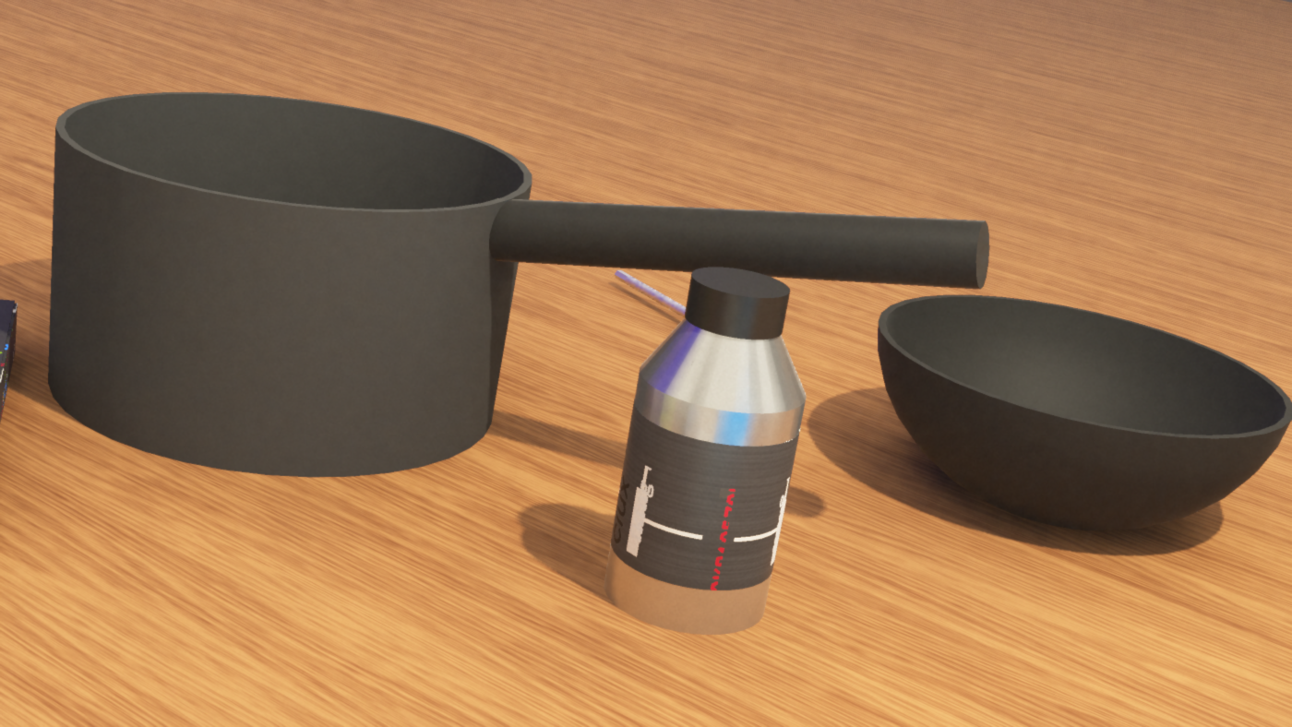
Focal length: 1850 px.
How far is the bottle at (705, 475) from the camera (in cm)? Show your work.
Real size ≈ 11.1 cm
Endpoints: (676, 630), (744, 270)
Size in pixels = sqrt((744 - 676)^2 + (630 - 270)^2) = 366 px
Depth = focal length * real size / size in pixels = 1850 * 11.1 / 366 = 56.1 cm
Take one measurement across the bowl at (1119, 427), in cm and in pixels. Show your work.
Real size ≈ 14.0 cm
Endpoints: (884, 379), (1267, 458)
Size in pixels = sqrt((1267 - 884)^2 + (458 - 379)^2) = 391 px
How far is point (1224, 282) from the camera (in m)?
1.131
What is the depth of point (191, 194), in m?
0.595
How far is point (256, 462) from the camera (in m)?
0.624
